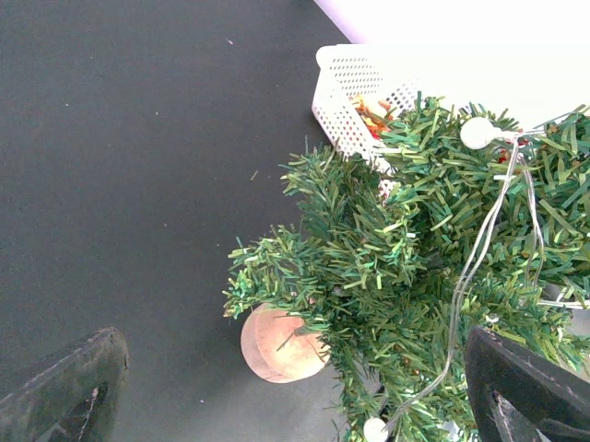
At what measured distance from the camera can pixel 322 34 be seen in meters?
0.777

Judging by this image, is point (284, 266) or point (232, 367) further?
point (232, 367)

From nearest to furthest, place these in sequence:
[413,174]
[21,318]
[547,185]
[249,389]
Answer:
[547,185], [413,174], [21,318], [249,389]

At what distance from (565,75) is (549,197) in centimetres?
67.8

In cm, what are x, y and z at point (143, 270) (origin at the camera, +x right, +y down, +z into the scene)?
(-17.2, 5.2, 40.6)

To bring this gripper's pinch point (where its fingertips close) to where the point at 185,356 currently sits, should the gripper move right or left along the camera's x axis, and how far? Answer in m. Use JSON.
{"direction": "left", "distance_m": 0.119}

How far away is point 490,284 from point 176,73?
21.16 inches

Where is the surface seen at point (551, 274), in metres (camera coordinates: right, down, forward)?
(0.125, 0.025, 0.176)

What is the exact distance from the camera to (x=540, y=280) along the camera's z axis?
0.179m

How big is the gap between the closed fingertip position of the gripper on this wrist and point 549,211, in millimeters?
129

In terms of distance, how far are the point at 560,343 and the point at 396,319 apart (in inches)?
4.09

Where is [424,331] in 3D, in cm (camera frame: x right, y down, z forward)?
(6.8, 5.8, 19.2)

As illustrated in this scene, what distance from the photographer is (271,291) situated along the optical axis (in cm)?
24.7

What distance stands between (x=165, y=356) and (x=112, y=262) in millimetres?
118

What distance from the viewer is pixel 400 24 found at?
2.621 ft

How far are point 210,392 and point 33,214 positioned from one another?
26.8 centimetres

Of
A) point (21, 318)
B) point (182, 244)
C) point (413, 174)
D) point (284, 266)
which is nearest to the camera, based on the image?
point (413, 174)

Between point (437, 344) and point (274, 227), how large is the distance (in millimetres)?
338

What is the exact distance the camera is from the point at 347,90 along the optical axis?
26.54 inches

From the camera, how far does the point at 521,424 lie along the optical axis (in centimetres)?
7.8

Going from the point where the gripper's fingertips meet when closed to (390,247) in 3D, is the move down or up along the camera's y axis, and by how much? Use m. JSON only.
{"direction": "up", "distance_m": 0.021}

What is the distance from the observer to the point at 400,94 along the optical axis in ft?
2.369

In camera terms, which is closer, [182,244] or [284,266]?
[284,266]

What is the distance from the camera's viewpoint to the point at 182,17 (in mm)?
614

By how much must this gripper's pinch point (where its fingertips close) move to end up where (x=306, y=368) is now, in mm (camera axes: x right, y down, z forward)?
(10, 121, 288)

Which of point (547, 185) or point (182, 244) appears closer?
point (547, 185)

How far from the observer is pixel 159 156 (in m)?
0.478
